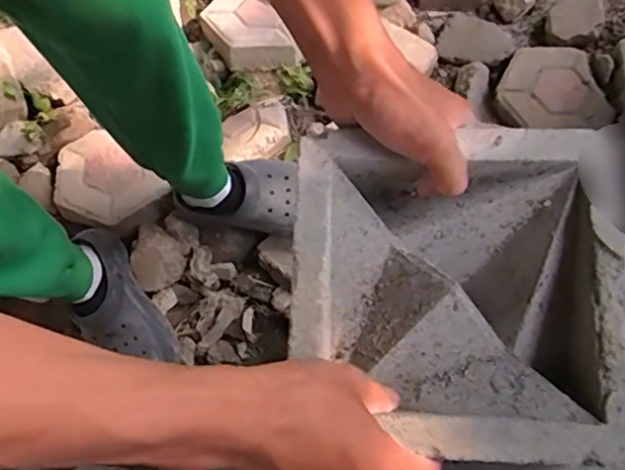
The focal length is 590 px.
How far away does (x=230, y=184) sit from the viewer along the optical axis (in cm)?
90.3

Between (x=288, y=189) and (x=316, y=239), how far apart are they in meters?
0.578

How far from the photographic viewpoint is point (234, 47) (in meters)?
1.075

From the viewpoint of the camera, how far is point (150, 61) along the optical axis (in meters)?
0.564

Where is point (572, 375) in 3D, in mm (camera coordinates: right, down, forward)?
(156, 84, 345)

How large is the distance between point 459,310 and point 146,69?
38.7 cm

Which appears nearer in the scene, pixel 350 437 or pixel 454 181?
pixel 350 437

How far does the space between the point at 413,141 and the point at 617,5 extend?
0.973m

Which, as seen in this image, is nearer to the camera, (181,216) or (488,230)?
(488,230)

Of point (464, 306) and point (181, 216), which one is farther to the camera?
point (181, 216)

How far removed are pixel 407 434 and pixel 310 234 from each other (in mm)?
131

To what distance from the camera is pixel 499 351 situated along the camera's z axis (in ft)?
1.210

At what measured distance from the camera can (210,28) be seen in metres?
1.075

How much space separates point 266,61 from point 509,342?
0.830 metres

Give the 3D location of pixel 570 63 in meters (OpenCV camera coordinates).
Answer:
(0.449, -0.298, 1.022)

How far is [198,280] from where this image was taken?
3.225 ft

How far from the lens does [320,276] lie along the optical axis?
357 mm

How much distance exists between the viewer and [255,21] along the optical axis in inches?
42.59

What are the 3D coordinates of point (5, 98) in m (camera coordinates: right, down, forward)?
(-0.538, -0.239, 1.059)

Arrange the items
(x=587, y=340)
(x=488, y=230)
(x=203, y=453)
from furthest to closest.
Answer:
(x=488, y=230) > (x=587, y=340) > (x=203, y=453)

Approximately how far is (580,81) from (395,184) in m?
0.761

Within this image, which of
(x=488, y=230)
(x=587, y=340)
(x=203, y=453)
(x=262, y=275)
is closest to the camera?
(x=203, y=453)

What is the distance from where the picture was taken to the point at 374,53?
1.110 feet
